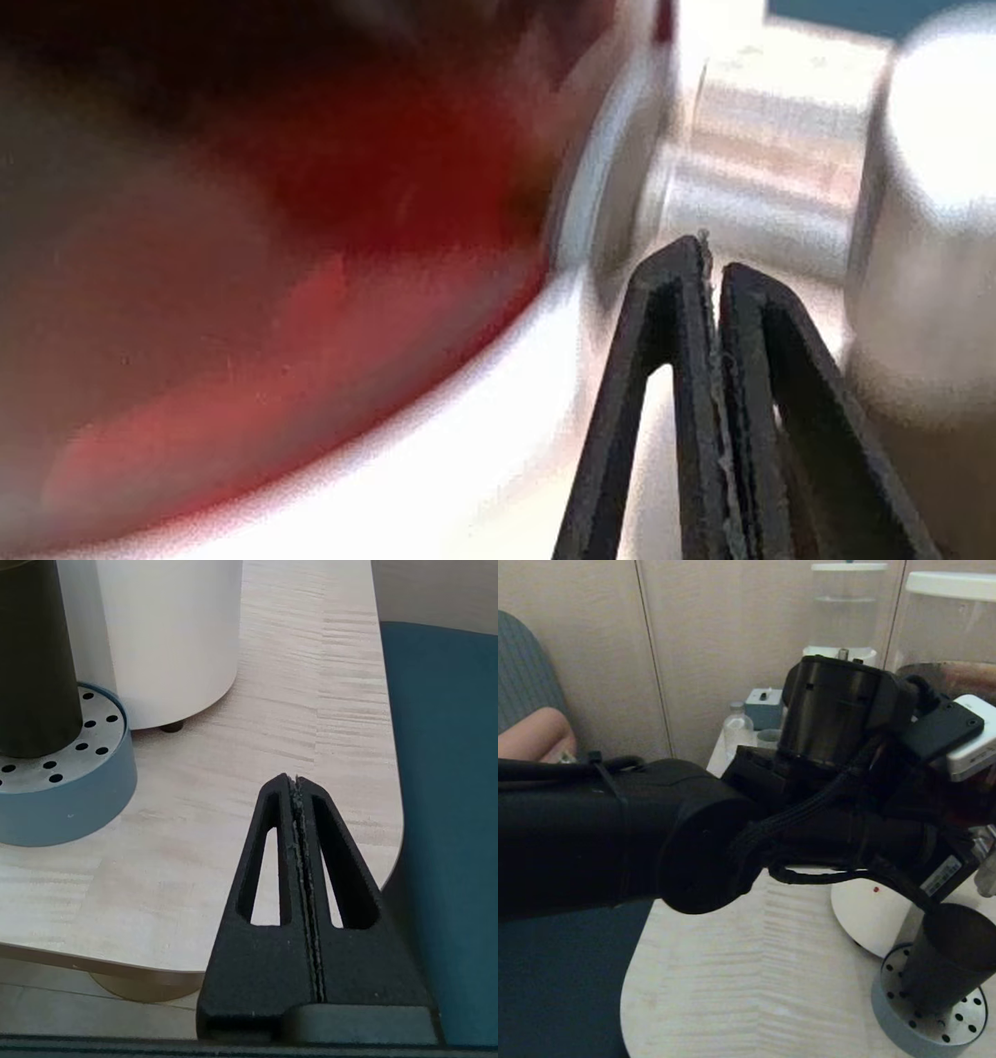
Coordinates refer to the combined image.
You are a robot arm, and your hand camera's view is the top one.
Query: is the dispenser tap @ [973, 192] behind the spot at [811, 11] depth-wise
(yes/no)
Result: No.
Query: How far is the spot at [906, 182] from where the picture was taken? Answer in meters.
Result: The spot at [906, 182] sits about 0.111 meters away.
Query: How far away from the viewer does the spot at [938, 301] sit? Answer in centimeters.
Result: I'd estimate 12.1 centimeters.
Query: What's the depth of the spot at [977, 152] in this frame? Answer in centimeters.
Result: It's 10.8 centimeters away.
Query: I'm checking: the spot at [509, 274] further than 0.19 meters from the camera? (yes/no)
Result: No.
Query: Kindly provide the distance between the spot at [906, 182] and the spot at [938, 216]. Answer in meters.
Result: Somewhere around 0.005 meters.
